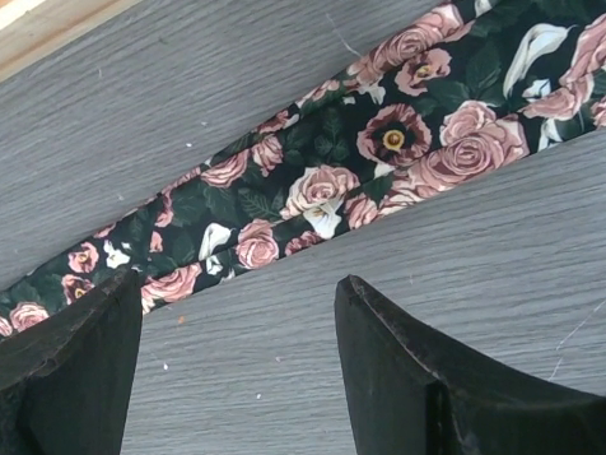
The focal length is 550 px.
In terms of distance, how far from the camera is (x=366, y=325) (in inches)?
4.51

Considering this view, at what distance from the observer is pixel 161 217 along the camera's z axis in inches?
9.42

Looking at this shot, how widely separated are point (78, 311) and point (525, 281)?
0.16 metres

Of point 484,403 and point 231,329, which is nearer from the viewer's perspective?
point 484,403

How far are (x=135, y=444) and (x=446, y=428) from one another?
10.25 inches

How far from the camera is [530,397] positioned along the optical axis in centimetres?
7.1

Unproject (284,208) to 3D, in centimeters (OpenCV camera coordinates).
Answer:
(-0.8, -0.8, 21.9)

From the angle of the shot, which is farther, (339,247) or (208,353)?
(208,353)

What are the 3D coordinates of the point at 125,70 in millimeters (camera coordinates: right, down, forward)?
(-75, -66, 226)

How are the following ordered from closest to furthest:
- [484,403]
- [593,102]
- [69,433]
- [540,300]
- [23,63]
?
[484,403] < [69,433] < [593,102] < [540,300] < [23,63]

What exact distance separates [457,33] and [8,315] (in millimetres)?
255

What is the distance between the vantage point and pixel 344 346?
0.458 ft

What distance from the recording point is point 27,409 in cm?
7.0

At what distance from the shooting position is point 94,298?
0.388 feet

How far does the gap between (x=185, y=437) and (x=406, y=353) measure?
218mm

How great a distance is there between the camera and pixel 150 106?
227 millimetres

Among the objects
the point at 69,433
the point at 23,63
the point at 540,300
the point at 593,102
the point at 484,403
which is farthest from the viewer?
the point at 23,63

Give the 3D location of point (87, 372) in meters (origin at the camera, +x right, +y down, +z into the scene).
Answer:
(-0.039, 0.026, 0.097)

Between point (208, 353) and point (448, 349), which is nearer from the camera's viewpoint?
point (448, 349)

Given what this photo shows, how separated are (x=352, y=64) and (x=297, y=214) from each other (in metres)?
0.06

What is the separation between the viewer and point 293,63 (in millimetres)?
206

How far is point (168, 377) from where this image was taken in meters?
0.27

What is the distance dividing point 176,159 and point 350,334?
13.4cm
